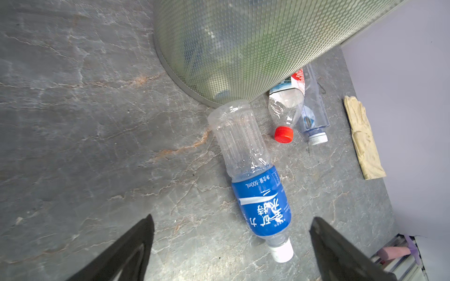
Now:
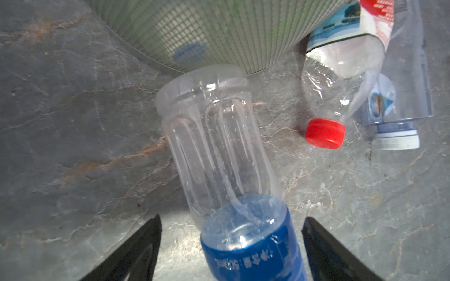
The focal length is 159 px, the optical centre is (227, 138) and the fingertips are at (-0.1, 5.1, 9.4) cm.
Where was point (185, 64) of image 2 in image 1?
[218, 99]
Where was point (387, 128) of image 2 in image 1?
[313, 132]
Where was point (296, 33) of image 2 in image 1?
[268, 88]
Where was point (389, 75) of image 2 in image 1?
[308, 106]
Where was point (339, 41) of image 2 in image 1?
[284, 90]
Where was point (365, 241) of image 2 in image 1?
[314, 200]
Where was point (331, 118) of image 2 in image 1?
[285, 125]
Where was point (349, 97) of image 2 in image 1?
[292, 117]
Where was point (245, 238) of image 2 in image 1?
[259, 171]
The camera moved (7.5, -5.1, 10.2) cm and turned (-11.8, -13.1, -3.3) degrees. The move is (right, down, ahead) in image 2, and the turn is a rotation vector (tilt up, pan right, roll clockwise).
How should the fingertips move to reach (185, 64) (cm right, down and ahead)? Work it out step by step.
Same point in image 1: (218, 99)
Lens distortion: small
Without the rotation = (218, 99) rotated by (11.8, 13.1, 3.3) degrees = (259, 61)
Disparity in x = 259 - 185 = 74 px
Pixels from centre = 259 - 227 = 32 px
Depth = (focal length * move right - pixels from centre * move ahead) / disparity = (159 * 7.5 - 32 * 10.2) / 74 = (1192.5 - 326.4) / 74 = 866.1 / 74 = 11.7 cm
Right of the camera: about -3.1 cm
Down from the camera: about -5.1 cm
Offset = (right, down, depth) - fingertips = (-3.1, -5.1, 11.7) - (-0.1, 5.1, 9.4) = (-3.0, -10.2, 2.3) cm
Between the fingers? no
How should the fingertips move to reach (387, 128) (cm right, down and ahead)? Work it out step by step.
Same point in image 1: (313, 132)
Lens distortion: small
Without the rotation = (313, 132) rotated by (11.8, 13.1, 3.3) degrees = (373, 102)
Disparity in y = 102 - 128 = -26 px
Pixels from centre = 102 - 138 = -36 px
Depth = (focal length * move down - pixels from centre * move ahead) / disparity = (159 * (-5.1) - (-36) * 10.2) / (-26) = (-810.9 - (-367.2)) / (-26) = -443.7 / (-26) = 17.1 cm
Right of the camera = (x - centre x) * depth / focal length = (387 - 227) * 17.1 / 159 = 17.2 cm
Down from the camera = (y - centre y) * depth / focal length = (128 - 138) * 17.1 / 159 = -1.1 cm
Offset = (right, down, depth) - fingertips = (17.2, -1.1, 17.1) - (-0.1, 5.1, 9.4) = (17.3, -6.2, 7.7) cm
Between the fingers? no
